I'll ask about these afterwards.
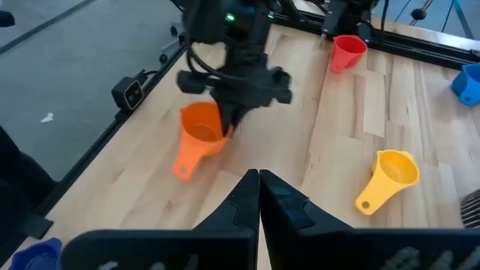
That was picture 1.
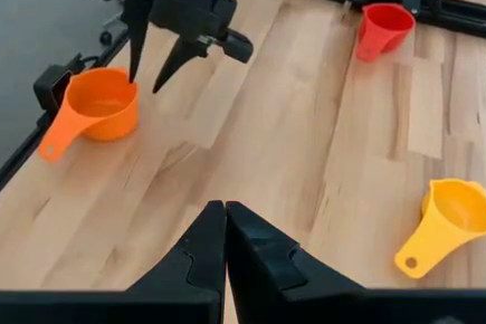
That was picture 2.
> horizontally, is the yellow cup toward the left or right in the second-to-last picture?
Right.
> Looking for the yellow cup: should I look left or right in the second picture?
Right.
